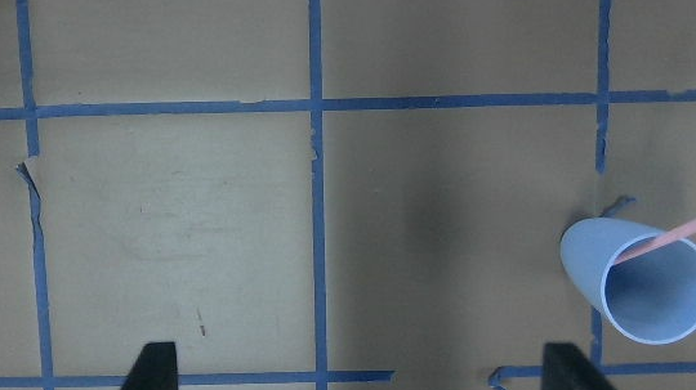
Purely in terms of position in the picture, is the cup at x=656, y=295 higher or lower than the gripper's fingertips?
higher
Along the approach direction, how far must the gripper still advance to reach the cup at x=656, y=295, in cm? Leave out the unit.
29.1
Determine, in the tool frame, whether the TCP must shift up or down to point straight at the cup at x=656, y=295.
down
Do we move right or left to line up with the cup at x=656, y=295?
right
